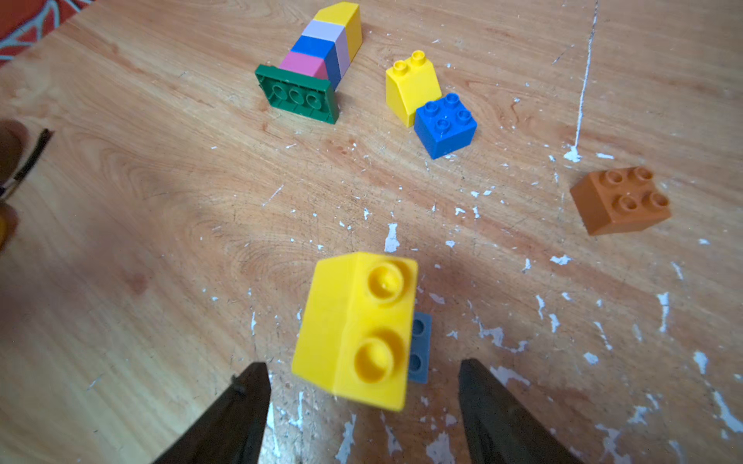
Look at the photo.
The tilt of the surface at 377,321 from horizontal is 3 degrees.
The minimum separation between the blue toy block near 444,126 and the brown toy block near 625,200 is 2.7 inches.
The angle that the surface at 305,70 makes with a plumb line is 87 degrees.
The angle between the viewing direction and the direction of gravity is 23 degrees.
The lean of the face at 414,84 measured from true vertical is 50 degrees.
